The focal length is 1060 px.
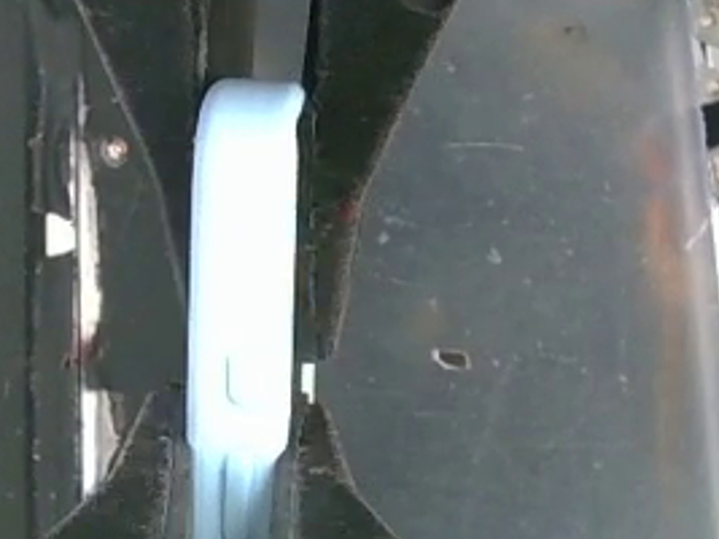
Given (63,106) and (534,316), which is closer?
(63,106)

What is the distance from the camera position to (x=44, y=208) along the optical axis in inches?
15.41

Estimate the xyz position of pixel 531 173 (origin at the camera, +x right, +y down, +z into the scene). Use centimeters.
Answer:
(9.3, -5.2, 58.3)

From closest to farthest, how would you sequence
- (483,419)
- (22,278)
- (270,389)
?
(270,389)
(22,278)
(483,419)

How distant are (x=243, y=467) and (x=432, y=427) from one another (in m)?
0.394

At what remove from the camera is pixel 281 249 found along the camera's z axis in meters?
0.118

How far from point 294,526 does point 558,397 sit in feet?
1.587

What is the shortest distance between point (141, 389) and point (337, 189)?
0.916ft

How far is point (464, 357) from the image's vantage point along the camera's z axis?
1.719 ft

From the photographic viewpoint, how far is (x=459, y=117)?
553 mm

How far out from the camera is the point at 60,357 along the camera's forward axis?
1.263 ft

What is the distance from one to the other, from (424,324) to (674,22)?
324 mm

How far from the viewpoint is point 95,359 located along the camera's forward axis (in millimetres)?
393

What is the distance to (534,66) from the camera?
1.972 feet

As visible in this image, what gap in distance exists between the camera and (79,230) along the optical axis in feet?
1.309

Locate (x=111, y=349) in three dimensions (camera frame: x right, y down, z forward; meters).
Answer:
(-0.095, 0.030, 0.398)

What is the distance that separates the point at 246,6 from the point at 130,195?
272 mm

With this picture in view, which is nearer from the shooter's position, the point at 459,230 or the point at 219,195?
the point at 219,195

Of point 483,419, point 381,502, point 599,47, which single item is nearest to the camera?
point 381,502

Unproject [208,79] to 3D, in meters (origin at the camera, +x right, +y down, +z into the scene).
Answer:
(-0.019, -0.023, 0.130)

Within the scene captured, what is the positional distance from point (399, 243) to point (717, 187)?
294 mm

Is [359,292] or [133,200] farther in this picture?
[359,292]

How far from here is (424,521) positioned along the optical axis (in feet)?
1.597
